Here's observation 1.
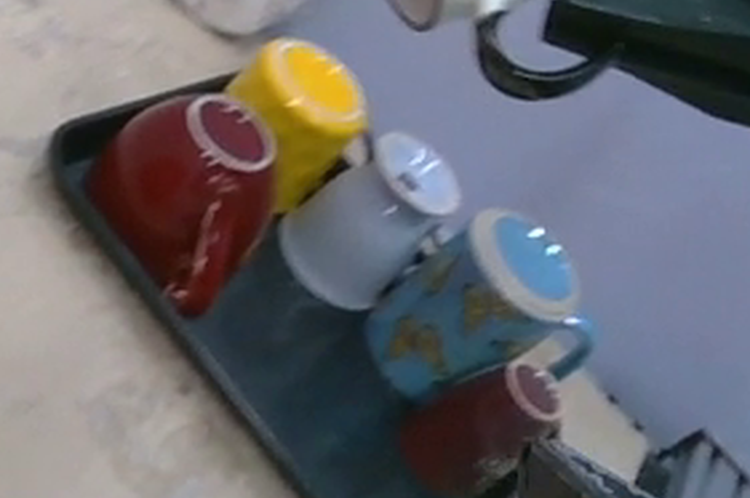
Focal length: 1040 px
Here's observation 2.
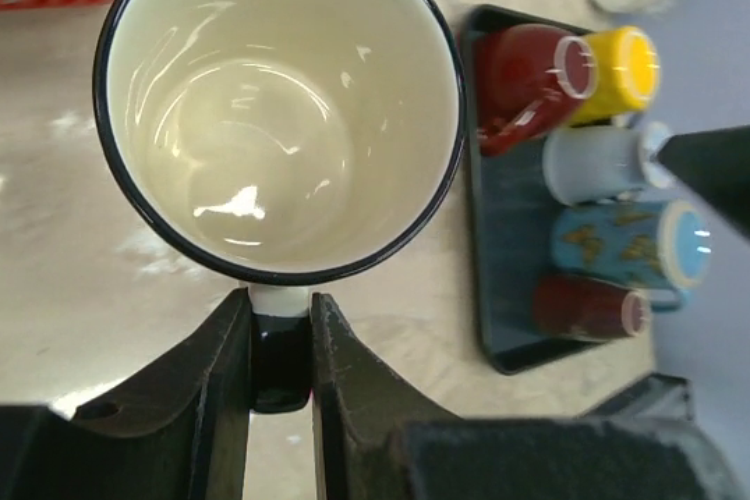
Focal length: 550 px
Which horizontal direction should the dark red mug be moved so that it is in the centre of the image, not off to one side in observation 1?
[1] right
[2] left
[1] right
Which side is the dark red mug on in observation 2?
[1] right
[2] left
[1] right
